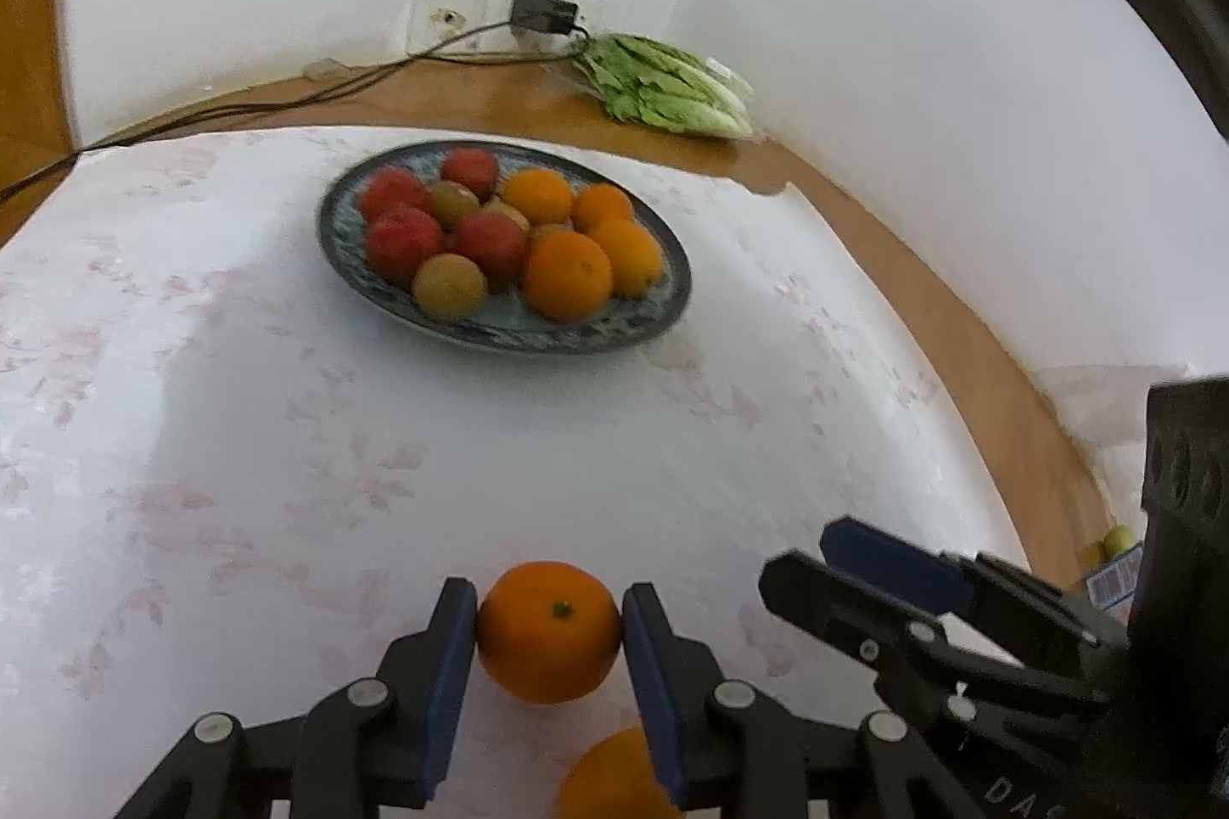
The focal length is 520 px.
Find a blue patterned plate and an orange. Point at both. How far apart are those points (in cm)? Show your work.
Blue patterned plate: at (507, 327), depth ≈ 20.0 cm
Orange: at (549, 625), depth ≈ 11.0 cm
Difference in the image plane ≈ 9.0 cm
Depth difference = 20.0 − 11.0 = 9.0 cm
Total distance = √(difference in the image plane² + depth difference²) = √(9.0² + 9.0²) = 12.7 cm
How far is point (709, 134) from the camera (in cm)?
42.8
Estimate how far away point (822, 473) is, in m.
0.213
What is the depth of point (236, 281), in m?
0.185
